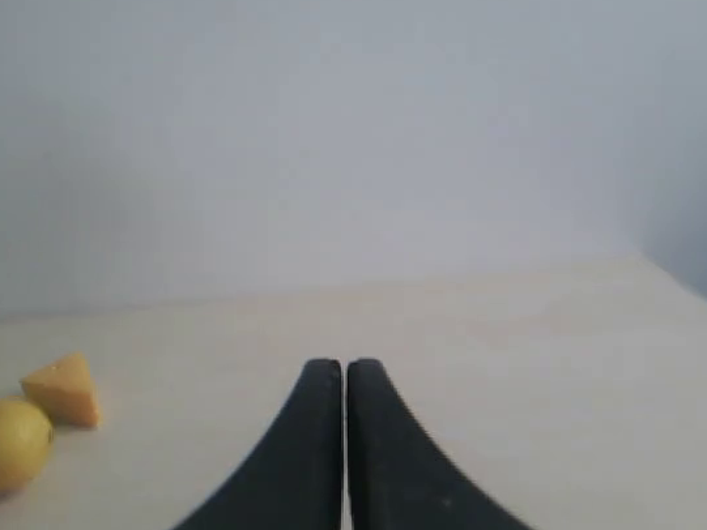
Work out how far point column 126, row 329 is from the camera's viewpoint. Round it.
around 66 cm

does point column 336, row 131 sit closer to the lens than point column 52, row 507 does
no

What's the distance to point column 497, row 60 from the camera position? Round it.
around 64 cm

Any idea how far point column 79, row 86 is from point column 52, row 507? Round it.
around 37 cm

